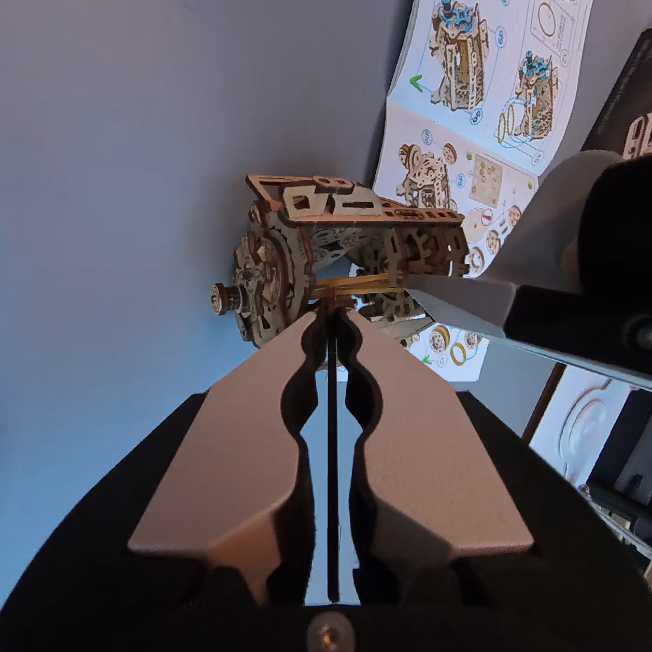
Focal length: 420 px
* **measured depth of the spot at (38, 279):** 160mm
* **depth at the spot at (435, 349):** 284mm
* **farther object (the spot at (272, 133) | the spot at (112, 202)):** the spot at (272, 133)
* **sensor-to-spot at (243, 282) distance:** 157mm
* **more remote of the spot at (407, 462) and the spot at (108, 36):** the spot at (108, 36)
